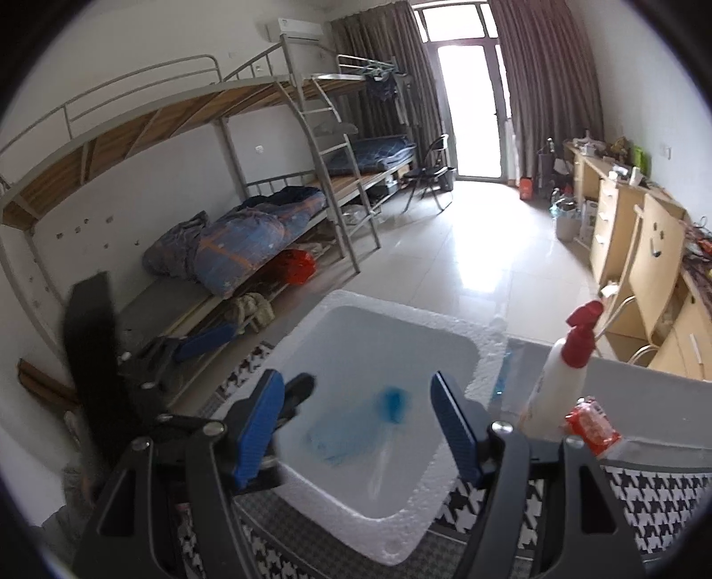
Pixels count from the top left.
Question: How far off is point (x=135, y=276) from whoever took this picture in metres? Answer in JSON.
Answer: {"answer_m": 1.55}

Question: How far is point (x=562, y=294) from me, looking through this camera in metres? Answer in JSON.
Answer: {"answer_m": 1.36}

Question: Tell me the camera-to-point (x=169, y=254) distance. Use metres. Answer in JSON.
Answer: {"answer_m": 1.51}

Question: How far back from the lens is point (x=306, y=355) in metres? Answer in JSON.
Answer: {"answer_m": 0.23}

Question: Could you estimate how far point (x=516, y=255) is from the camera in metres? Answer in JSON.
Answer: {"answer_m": 1.75}

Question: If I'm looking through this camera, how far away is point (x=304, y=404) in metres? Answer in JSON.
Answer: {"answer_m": 0.24}

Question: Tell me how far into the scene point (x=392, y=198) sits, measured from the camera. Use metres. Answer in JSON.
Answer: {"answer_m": 3.02}

